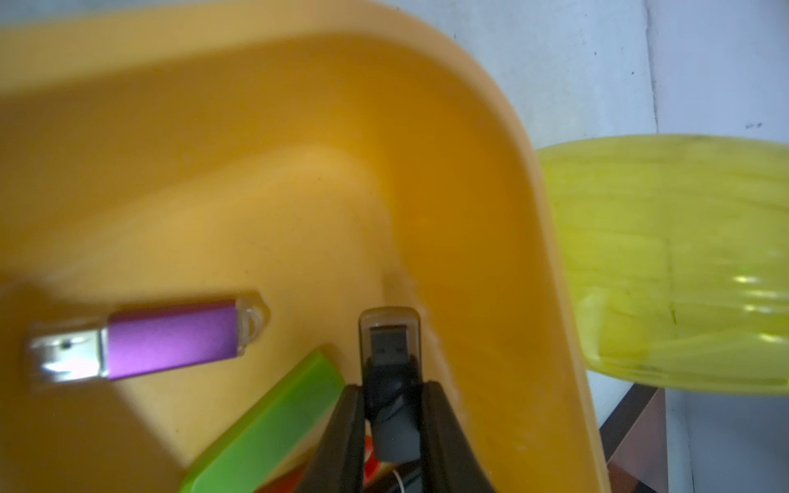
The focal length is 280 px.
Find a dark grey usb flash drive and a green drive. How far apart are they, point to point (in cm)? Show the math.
Dark grey usb flash drive: at (390, 353), depth ≈ 7.7 cm
Green drive: at (273, 422), depth ≈ 9.9 cm
Difference across the image ≈ 5.2 cm
Depth difference = 9.9 - 7.7 = 2.2 cm
Distance = √(difference across the image² + depth difference²) = √(5.2² + 2.2²) = 5.6 cm
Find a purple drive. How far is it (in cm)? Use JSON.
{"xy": [171, 337], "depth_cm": 8.2}
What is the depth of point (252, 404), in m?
0.102
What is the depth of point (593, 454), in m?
0.101
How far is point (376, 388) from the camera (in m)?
0.077
